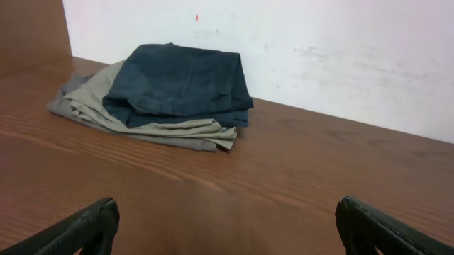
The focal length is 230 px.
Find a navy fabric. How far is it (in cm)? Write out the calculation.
Location: (179, 84)
Opposite edges: (112, 85), (245, 85)
Size in pixels = 245 - 112 = 133 px
True size ≈ 24.4 cm
Distance from the camera = focal length * true size / size in pixels = 230 * 24.4 / 133 = 42.2 cm
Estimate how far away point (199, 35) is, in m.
0.556
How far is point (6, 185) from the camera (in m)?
0.269
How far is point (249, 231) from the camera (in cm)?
27.3
